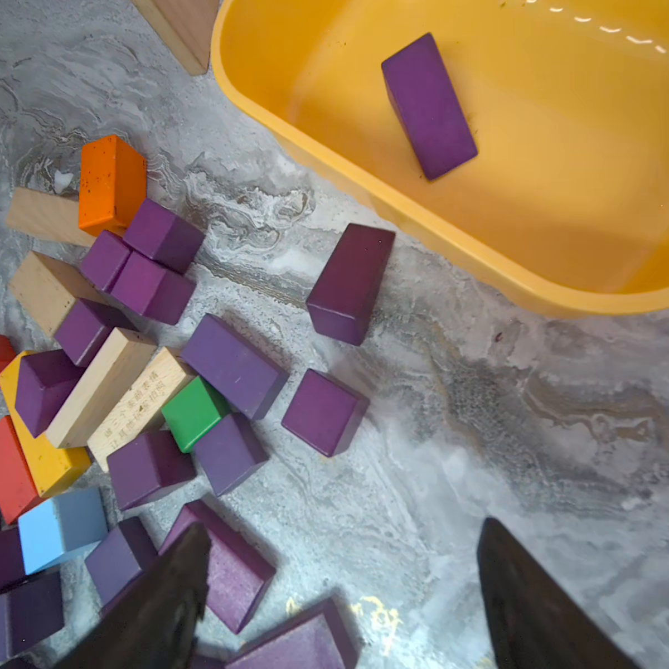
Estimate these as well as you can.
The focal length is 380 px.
distance, fingertips to the upright purple bar near [349, 284] (cm): 12.6
the lone purple cube lateral displacement relative to the gripper (cm): 0.8 left
the flat purple bar near [233, 571] side-to-side offset relative to the gripper (cm): 5.4 left
jaw tips to the lone purple cube forward along the approach axis (cm): 8.1
gripper line to the flat purple bar near [233, 571], vertical (wrist cam) (cm): 10.2 down
